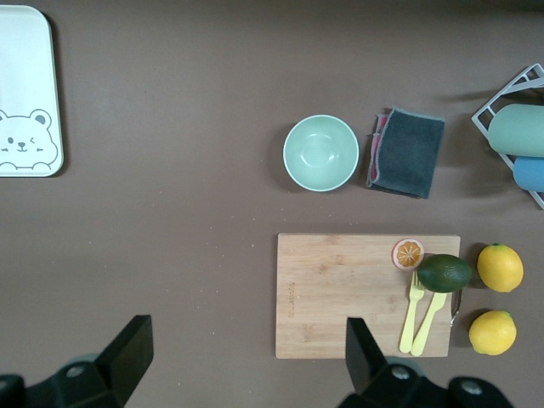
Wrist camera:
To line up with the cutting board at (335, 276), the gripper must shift right.
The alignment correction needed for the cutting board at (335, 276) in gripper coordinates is 12.5 cm to the right and 11.7 cm down.
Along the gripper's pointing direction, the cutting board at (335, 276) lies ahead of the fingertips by 41.5 cm.
